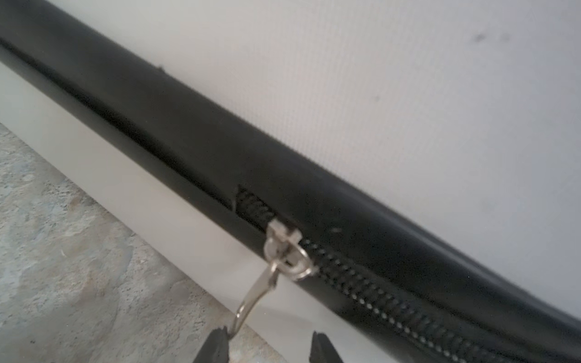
**Question:** How much depth separates the surface at [394, 197] from the surface at [15, 320] in centimetres?
**Answer:** 7.6

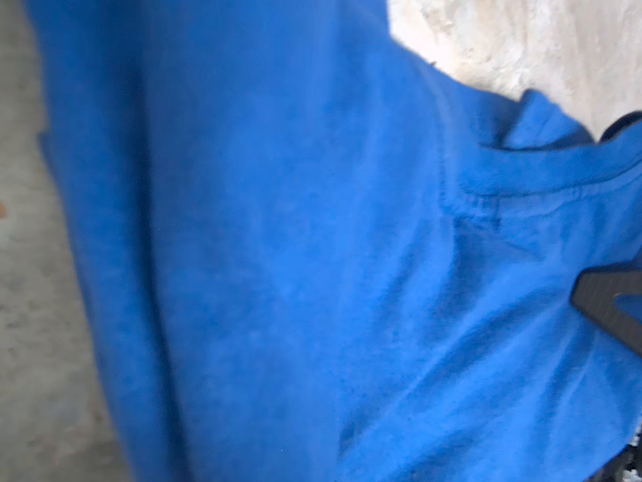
**Question:** How much depth separates the surface at [517, 279] from the surface at [508, 20] in centimetres?
**Answer:** 4.2

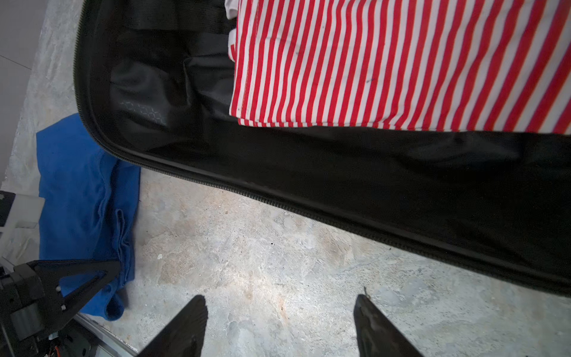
**Question:** How much depth separates the surface at [324, 134] from the surface at [48, 180] in centimetres?
**Answer:** 13.3

